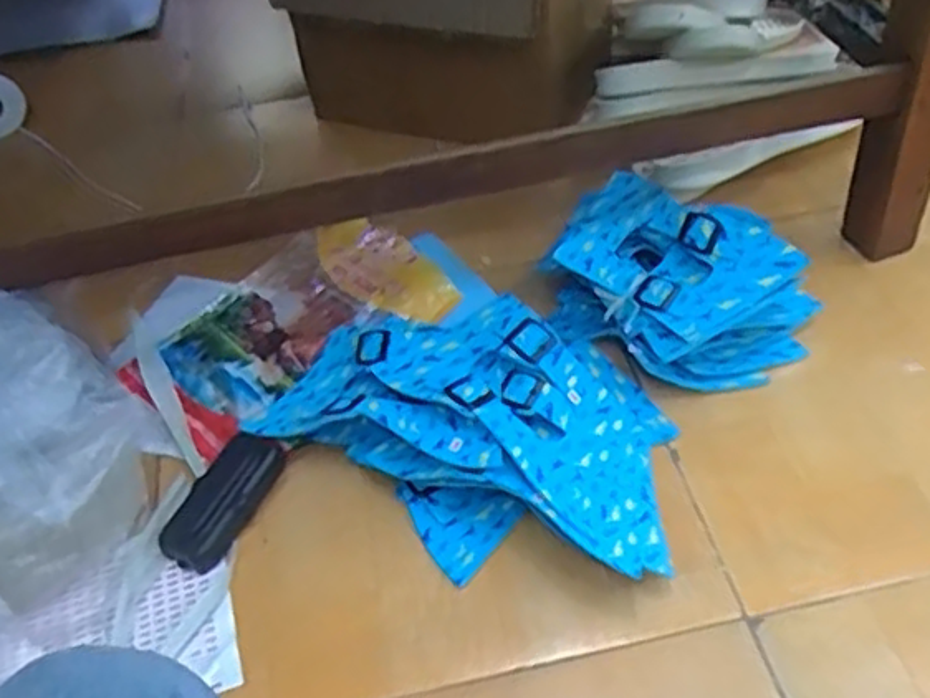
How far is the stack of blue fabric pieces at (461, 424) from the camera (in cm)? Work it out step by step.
Edges: (335, 331), (671, 577)
True span ~ 31.5 cm
Span in pixels = sqrt((671 - 335)**2 + (577 - 331)**2) = 416 px
Focal length ~ 920 px
Depth = focal length * true span / span in pixels = 920 * 31.5 / 416 = 69.7 cm
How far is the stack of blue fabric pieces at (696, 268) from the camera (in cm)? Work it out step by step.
Edges: (569, 218), (806, 356)
True span ~ 22.7 cm
Span in pixels = sqrt((806 - 569)**2 + (356 - 218)**2) = 274 px
Depth = focal length * true span / span in pixels = 920 * 22.7 / 274 = 76.2 cm
